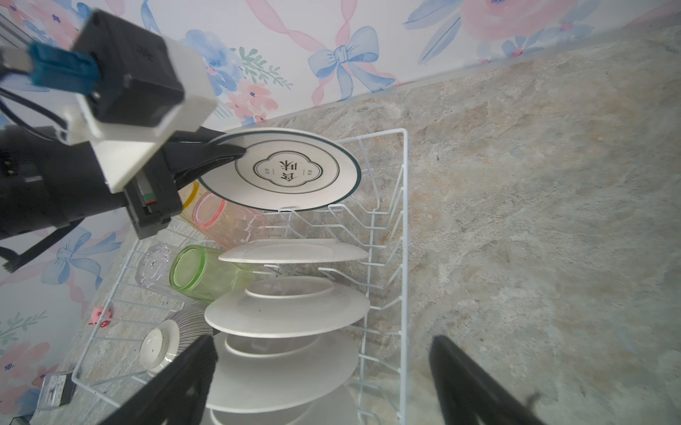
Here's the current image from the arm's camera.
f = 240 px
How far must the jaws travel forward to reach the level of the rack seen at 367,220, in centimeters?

26.4 cm

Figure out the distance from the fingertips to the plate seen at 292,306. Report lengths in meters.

0.128 m

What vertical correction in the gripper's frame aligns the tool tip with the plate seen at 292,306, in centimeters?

8.1 cm down

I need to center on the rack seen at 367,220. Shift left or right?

Right

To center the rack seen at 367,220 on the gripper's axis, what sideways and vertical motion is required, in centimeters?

7.4 cm right and 9.1 cm down

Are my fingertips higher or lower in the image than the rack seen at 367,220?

Lower

